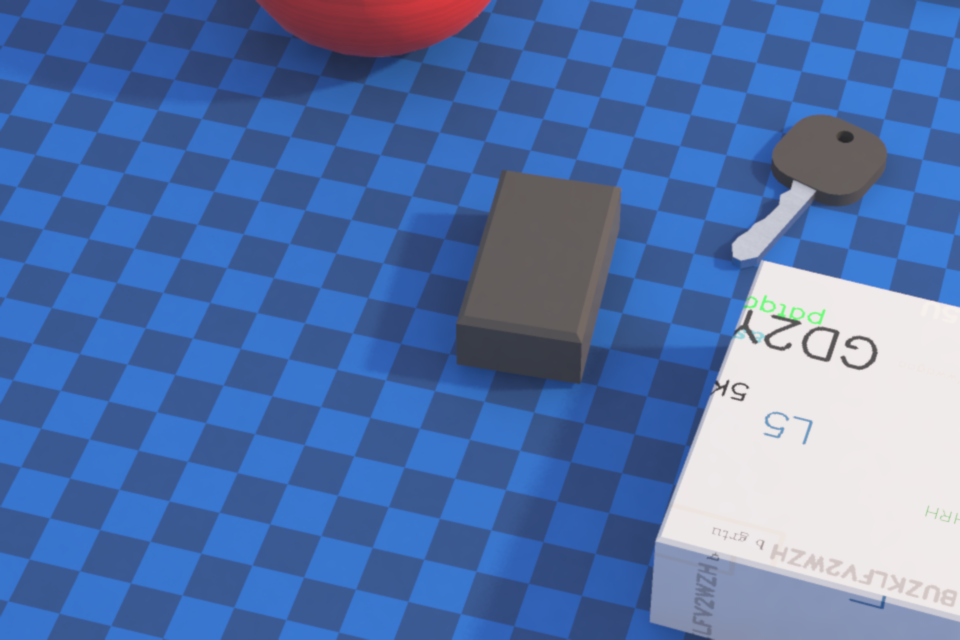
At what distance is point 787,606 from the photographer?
50.9 centimetres

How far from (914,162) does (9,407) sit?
0.21 m

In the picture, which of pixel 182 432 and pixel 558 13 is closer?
pixel 182 432

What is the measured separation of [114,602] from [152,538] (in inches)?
0.66

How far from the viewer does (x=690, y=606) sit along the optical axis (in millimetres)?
519

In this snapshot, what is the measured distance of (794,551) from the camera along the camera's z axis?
1.658 feet

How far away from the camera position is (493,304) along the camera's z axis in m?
0.56

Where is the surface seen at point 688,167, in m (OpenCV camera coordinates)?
(0.047, -0.034, 0.612)

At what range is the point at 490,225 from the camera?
57.9 centimetres

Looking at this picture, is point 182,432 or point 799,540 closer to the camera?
point 799,540

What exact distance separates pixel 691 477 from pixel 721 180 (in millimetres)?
111

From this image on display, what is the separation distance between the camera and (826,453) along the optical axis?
1.710 ft

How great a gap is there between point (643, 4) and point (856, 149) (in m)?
0.07

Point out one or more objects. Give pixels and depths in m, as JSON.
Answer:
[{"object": "key", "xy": [814, 177], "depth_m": 0.605}]

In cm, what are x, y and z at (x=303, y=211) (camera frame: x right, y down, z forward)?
(-3.9, -2.4, 60.3)

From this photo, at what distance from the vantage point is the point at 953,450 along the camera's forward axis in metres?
0.52

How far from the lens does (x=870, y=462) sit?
520 millimetres

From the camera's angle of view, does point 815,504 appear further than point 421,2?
No
